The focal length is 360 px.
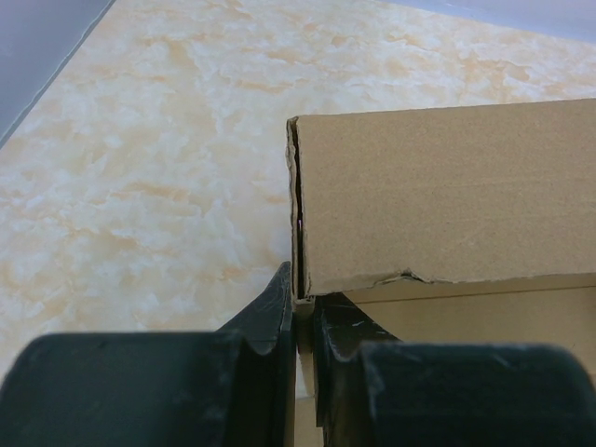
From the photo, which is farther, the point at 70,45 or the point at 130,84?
the point at 70,45

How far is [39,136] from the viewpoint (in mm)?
322

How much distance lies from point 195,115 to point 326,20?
0.203 m

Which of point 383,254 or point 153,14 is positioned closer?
point 383,254

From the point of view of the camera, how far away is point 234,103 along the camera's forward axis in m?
0.352

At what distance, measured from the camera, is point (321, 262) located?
3.50 inches

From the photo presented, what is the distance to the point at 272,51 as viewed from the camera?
390mm

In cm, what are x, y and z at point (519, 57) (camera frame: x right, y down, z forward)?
(24.8, -19.1, 41.3)

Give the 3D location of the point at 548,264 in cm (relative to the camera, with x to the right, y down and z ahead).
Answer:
(5.9, 1.0, 8.7)

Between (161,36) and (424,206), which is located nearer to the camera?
(424,206)

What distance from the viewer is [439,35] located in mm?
420

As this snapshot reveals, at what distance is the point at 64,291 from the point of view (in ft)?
0.855

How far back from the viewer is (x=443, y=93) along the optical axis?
1.238ft

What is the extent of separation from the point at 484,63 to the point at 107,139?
40.1 cm

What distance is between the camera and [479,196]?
0.317ft

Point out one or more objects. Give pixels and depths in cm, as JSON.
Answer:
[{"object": "folded panel", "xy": [447, 191], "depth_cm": 9.8}]

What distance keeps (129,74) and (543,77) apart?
0.442 meters

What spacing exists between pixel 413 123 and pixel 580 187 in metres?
0.049
